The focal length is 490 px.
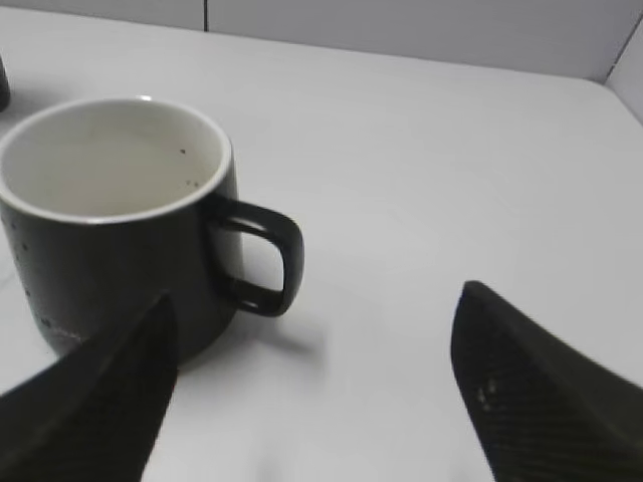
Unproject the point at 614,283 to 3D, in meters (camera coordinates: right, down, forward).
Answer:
(0.164, 0.034, 0.281)

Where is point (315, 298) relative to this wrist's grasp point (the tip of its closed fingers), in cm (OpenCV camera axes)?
(-0.3, 1.3, 12.5)

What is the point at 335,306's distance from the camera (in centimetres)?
24.4

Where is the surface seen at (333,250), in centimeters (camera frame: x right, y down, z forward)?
(0.5, 1.5, 27.3)

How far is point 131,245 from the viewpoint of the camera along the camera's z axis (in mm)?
158

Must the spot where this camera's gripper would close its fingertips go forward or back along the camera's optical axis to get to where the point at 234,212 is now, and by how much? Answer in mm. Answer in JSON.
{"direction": "forward", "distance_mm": 58}

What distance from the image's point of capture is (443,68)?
0.469 metres

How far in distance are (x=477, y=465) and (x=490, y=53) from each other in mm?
392

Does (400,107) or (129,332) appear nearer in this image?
(129,332)

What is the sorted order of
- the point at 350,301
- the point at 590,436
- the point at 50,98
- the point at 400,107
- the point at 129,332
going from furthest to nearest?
the point at 400,107 > the point at 50,98 > the point at 350,301 > the point at 129,332 > the point at 590,436

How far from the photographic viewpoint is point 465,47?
0.470 m

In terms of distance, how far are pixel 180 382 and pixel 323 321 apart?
0.069m

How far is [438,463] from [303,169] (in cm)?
19.4

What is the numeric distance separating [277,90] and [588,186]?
242 millimetres

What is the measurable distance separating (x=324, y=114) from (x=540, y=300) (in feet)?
0.673

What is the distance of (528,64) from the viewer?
1.573 ft

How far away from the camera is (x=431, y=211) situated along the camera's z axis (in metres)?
0.310

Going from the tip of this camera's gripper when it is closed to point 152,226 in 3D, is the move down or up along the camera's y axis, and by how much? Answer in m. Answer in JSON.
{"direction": "up", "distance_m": 0.024}

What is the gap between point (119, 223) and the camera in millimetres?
152

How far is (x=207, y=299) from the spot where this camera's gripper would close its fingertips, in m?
0.090

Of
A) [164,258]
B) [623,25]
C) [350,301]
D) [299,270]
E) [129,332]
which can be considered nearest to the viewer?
[129,332]

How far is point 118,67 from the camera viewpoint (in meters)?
0.392

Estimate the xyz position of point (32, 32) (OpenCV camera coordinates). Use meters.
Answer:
(-0.245, -0.160, 0.418)

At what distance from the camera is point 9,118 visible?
0.325 metres

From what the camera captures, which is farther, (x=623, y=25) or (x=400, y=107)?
(x=623, y=25)

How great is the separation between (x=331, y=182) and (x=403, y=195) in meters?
0.047

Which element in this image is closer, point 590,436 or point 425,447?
point 590,436
